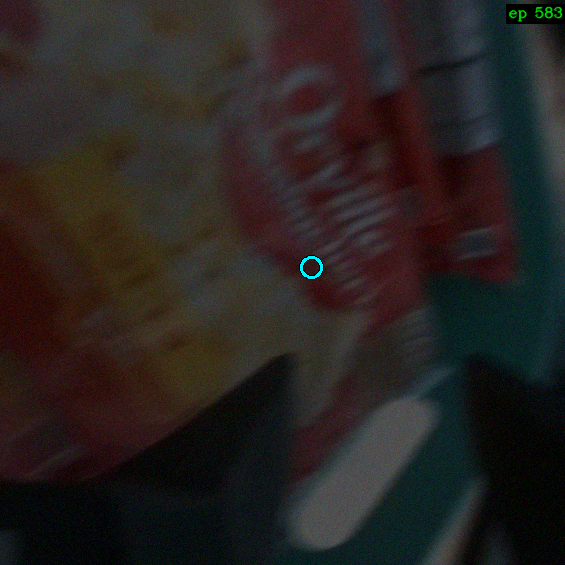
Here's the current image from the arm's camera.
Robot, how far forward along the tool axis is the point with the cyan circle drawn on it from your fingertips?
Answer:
Approx. 0.032 m.
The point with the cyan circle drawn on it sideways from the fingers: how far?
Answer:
From here, 0.017 m left.
